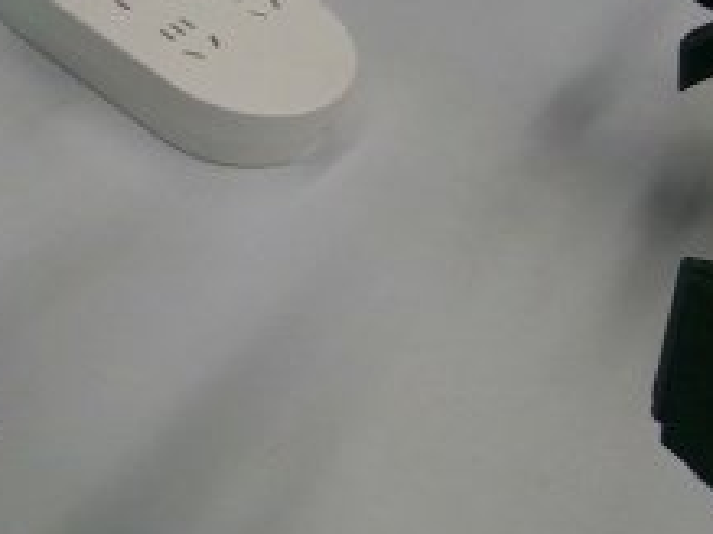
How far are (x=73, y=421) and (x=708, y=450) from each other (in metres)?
0.173

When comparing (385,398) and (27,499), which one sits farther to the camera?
(385,398)

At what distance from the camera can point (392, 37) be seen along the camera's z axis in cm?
37.3

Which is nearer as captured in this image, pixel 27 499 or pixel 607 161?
pixel 27 499

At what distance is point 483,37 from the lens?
1.321 feet

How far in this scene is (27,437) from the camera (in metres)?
0.197

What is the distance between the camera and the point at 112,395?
0.214 metres

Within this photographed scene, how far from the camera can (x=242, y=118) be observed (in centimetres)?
26.2

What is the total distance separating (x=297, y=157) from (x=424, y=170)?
0.199ft

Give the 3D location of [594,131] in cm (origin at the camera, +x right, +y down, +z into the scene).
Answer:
(12.1, -7.0, 38.3)

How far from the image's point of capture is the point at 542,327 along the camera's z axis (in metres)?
0.293

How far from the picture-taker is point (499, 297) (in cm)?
29.4

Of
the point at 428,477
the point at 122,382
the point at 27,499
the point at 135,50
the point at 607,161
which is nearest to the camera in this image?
the point at 27,499

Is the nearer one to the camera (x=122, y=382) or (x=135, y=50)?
(x=122, y=382)

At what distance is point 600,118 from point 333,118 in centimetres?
16.7

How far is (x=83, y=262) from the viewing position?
0.774ft

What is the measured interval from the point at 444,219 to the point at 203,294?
0.374 feet

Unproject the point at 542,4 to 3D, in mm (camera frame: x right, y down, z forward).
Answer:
(111, -160, 444)

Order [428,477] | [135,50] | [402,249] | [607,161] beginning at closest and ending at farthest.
[428,477], [135,50], [402,249], [607,161]

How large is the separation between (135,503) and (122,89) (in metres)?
0.160

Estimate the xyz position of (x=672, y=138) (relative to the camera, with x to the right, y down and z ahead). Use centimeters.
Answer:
(16.7, -7.0, 40.4)

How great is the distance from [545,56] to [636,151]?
0.074m

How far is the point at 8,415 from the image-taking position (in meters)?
0.199
